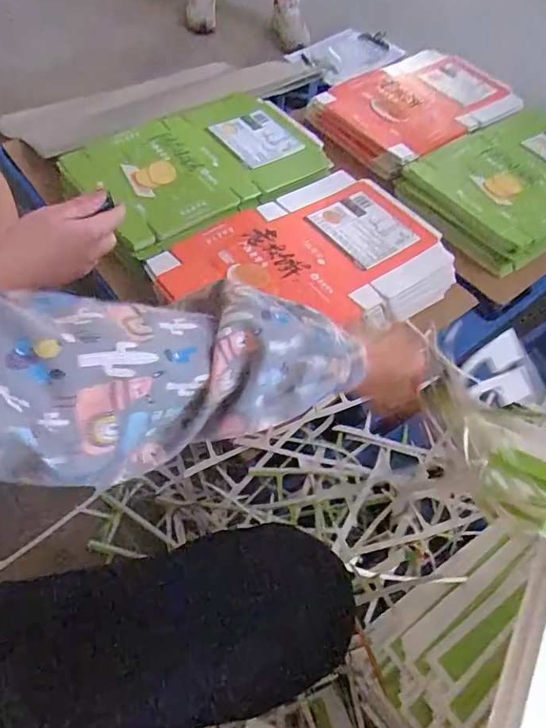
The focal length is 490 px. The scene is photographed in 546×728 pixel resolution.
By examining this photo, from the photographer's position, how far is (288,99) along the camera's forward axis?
1.286 m

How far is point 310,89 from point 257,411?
1.209m

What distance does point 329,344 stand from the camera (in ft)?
1.168

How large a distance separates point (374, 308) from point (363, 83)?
661 mm

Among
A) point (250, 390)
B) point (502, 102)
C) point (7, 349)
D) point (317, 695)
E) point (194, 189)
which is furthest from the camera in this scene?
point (502, 102)

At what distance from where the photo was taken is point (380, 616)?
59.2cm

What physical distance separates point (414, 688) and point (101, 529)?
528mm

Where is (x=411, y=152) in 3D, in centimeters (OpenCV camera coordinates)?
(29.2, -44.8, 103.4)

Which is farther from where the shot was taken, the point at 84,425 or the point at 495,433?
the point at 495,433

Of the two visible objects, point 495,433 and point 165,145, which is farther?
point 165,145

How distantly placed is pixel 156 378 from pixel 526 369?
425 millimetres

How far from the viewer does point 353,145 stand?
107.0 centimetres

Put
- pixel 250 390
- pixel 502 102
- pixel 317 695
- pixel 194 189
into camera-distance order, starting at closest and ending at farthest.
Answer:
1. pixel 250 390
2. pixel 317 695
3. pixel 194 189
4. pixel 502 102

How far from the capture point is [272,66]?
128.9 cm

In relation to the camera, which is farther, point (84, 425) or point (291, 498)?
point (291, 498)

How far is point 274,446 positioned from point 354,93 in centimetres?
86.7

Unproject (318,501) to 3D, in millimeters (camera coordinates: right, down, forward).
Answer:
(61, 184, 651)

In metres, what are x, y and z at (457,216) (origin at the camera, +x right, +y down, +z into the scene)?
(0.359, -0.287, 0.953)

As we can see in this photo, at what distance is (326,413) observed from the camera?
753 millimetres

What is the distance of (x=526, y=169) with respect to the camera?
986 millimetres

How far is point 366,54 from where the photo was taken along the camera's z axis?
54.32 inches

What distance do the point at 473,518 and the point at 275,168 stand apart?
0.716 metres

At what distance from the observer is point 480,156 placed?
1010 millimetres
